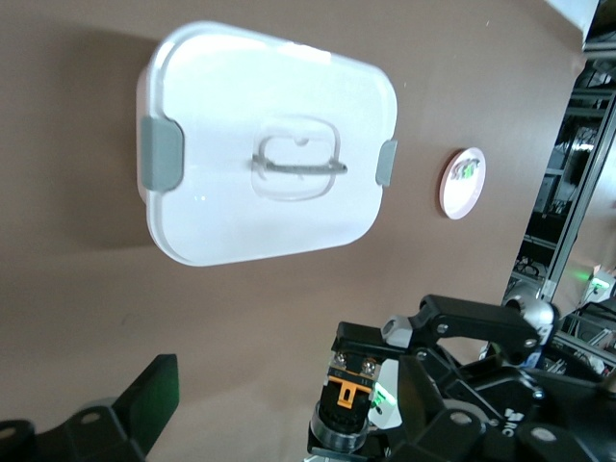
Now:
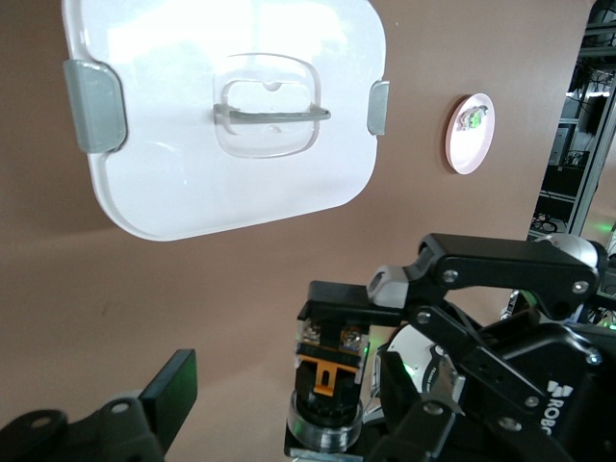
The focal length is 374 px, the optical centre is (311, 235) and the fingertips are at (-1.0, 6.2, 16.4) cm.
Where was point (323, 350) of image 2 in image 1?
[348, 374]
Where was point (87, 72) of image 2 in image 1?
[159, 127]
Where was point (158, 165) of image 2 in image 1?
[202, 203]
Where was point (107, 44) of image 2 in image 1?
[177, 105]
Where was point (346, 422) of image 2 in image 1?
[356, 430]
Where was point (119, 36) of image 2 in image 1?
[188, 99]
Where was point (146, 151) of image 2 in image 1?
[195, 191]
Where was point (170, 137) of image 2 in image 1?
[215, 180]
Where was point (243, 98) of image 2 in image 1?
[276, 151]
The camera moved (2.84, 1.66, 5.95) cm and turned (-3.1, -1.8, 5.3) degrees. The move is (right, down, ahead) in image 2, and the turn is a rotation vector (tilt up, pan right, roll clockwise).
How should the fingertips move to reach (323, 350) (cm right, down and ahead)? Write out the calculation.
Same point in image 1: (348, 374)
Lens distortion: small
Without the rotation = (348, 374) rotated by (3.1, 1.8, -5.3) degrees = (371, 347)
Shift in x = 371 - 323 = 48 px
Pixels from centre = 371 - 311 = 60 px
Depth = (focal length · move right - pixels from centre · move ahead) / shift = (374 · 2.84 - 60 · 5.95) / 48 = (1062.16 - 357) / 48 = 705.16 / 48 = 14.7 cm
Right of the camera = (x - centre x) · depth / focal length = (323 - 311) · 14.7 / 374 = 0.5 cm
Down from the camera = (y - centre y) · depth / focal length = (350 - 235) · 14.7 / 374 = 4.5 cm
From the fingertips = (right, down, depth) - fingertips = (0.5, 4.5, 14.7) - (-1.0, 6.2, 16.4) = (1.5, -1.7, -1.7) cm
Would the fingertips close on that exact spot? no
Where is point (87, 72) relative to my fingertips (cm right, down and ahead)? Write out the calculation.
Same point in image 1: (159, 127)
Lens distortion: small
Without the rotation = (159, 127) rotated by (3.1, 1.8, -5.3) degrees = (160, 120)
Shift in x = 160 - 87 = 73 px
Pixels from centre = 160 - 311 = -151 px
Depth = (focal length · move right - pixels from centre · move ahead) / shift = (374 · 2.84 - (-151) · 5.95) / 73 = (1062.16 - (-898.45)) / 73 = 1960.61 / 73 = 26.9 cm
Right of the camera ≈ -16.3 cm
Down from the camera ≈ -11.8 cm
From the fingertips = (right, down, depth) - fingertips = (-16.3, -11.8, 26.9) - (-1.0, 6.2, 16.4) = (-15.3, -18.0, 10.5) cm
Would the fingertips close on that exact spot? no
